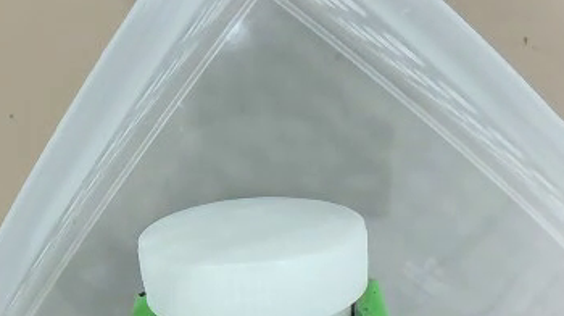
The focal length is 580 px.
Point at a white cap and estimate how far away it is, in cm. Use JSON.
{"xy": [240, 265], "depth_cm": 11.1}
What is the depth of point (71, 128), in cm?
7.4
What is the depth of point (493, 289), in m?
0.17
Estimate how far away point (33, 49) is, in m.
0.14
